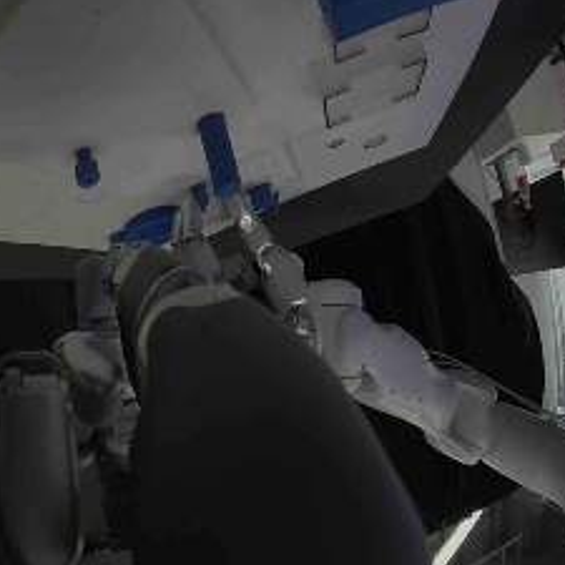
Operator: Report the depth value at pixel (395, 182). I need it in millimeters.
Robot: approximately 559mm
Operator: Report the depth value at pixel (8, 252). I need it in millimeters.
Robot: approximately 239mm
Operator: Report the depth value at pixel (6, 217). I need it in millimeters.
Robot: approximately 184mm
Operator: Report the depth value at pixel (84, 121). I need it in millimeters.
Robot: approximately 133mm
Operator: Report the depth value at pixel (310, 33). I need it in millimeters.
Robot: approximately 169mm
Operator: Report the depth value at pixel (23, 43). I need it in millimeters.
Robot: approximately 80mm
